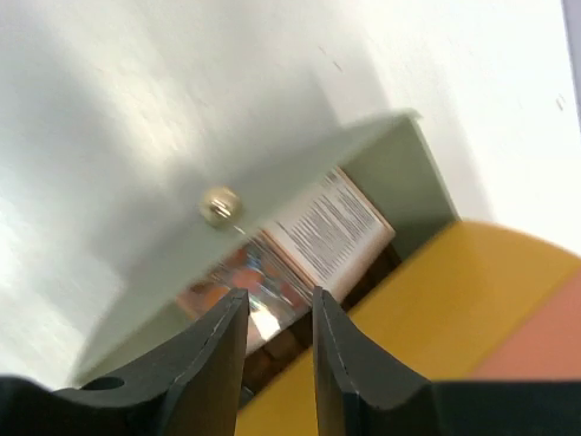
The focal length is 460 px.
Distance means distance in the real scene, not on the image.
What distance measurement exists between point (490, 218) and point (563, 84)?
13.2 centimetres

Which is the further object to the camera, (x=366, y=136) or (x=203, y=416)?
(x=366, y=136)

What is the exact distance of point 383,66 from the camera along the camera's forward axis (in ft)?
1.101

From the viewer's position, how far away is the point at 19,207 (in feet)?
0.877

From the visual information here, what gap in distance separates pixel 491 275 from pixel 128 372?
19.3cm

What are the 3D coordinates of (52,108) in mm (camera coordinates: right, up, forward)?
(-133, 61, 264)

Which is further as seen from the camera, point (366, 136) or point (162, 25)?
point (162, 25)

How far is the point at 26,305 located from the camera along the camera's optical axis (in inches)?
11.00

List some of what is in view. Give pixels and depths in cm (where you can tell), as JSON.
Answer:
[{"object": "small grey-green drawer", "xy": [156, 275]}, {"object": "small screw knob", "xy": [217, 206], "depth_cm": 24.9}]

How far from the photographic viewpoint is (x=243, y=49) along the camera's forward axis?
296 mm

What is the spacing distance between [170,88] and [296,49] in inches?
3.40

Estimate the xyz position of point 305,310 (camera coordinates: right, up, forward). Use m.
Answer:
(0.009, -0.053, 0.263)

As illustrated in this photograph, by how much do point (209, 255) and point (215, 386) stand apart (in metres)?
0.147

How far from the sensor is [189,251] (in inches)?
10.38

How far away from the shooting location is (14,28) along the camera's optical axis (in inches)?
9.83

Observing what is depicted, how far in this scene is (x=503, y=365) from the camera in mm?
183

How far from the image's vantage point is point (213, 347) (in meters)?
0.092

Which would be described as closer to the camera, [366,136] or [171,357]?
[171,357]
